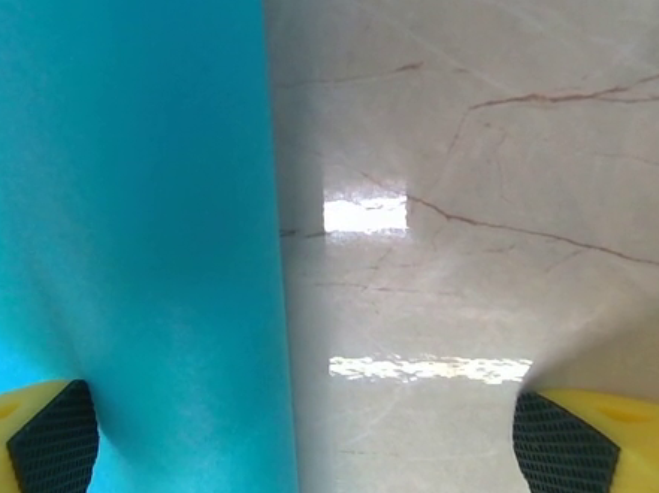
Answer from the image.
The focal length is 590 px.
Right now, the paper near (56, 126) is 5.7cm from the gripper tips.
